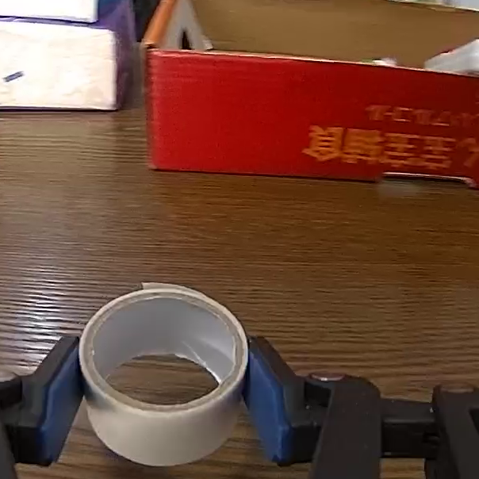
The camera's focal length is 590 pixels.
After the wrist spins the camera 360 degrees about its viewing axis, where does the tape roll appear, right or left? Left
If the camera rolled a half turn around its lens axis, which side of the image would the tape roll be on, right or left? Right
